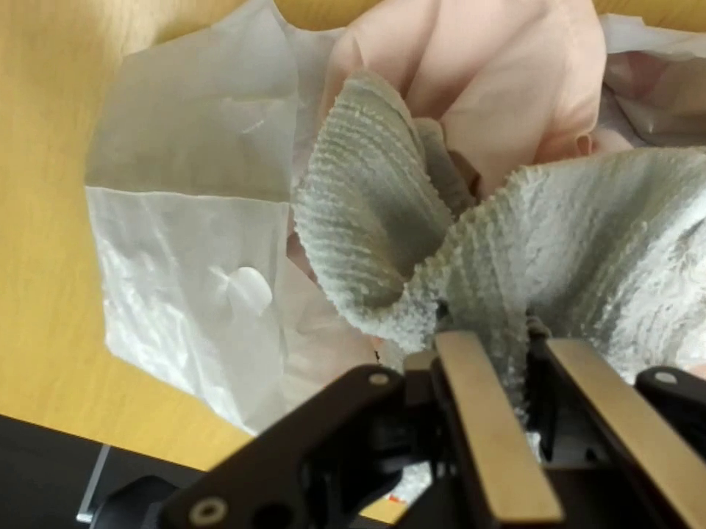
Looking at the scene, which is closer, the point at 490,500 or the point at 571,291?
the point at 490,500

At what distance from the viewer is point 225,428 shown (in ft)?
1.724

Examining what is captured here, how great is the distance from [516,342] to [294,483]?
0.075 meters

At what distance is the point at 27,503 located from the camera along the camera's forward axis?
10.088ft

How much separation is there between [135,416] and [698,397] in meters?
0.514

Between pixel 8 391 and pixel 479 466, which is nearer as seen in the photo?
pixel 479 466

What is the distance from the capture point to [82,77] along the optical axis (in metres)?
0.300

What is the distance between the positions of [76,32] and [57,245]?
0.160m

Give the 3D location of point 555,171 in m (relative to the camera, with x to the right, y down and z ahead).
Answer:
(0.052, -0.024, 0.135)

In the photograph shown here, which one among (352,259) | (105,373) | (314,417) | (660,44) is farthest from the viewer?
(105,373)

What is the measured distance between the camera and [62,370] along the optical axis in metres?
0.488

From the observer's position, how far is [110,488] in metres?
0.756

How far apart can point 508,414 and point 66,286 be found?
1.305 ft

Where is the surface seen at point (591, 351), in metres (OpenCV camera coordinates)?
(0.056, 0.021, 0.124)

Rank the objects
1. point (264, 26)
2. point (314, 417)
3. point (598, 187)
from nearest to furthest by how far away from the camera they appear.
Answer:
point (314, 417)
point (598, 187)
point (264, 26)

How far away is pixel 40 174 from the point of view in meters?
0.348

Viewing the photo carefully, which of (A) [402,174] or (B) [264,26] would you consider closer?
(A) [402,174]

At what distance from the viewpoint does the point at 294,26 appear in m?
0.263

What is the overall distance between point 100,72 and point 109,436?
39.7cm

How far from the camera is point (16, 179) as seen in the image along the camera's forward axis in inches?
13.92

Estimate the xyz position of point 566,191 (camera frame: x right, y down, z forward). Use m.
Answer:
(0.055, -0.019, 0.135)

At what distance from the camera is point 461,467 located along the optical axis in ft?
0.284
